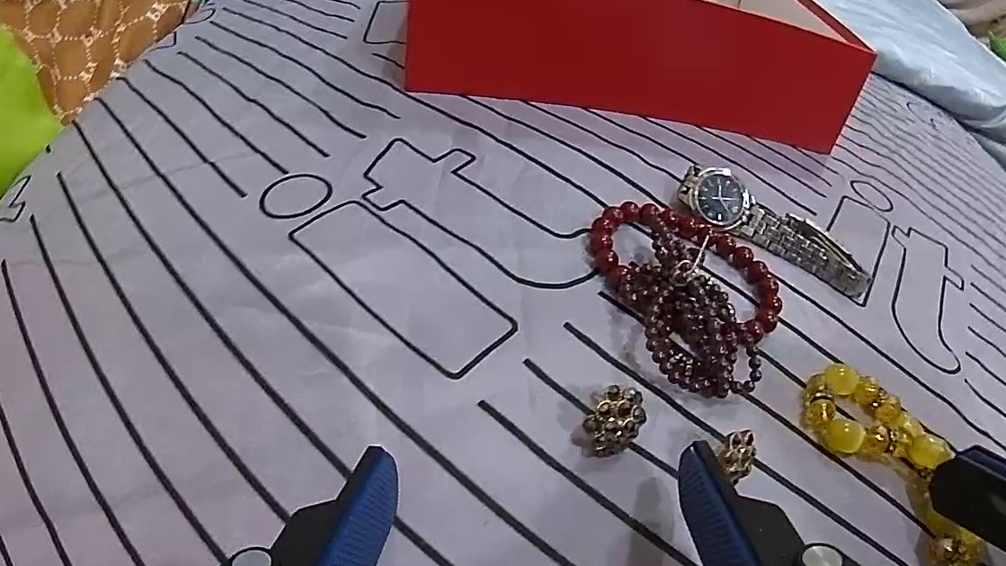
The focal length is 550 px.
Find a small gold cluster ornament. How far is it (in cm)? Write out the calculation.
Pixel: (616, 418)
Endpoints: (597, 454), (630, 388)
Span in the image = sqrt((630 - 597)^2 + (454 - 388)^2) = 74 px
Actual span: about 1.9 cm
Distance = focal length * actual span / span in the image = 550 * 1.9 / 74 = 14.1 cm
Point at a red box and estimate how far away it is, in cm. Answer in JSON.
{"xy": [526, 4], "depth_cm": 20.9}
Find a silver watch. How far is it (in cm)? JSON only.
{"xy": [711, 194], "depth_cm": 20.3}
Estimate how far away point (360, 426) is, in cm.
13.2
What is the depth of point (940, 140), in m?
0.332
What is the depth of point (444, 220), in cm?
18.5
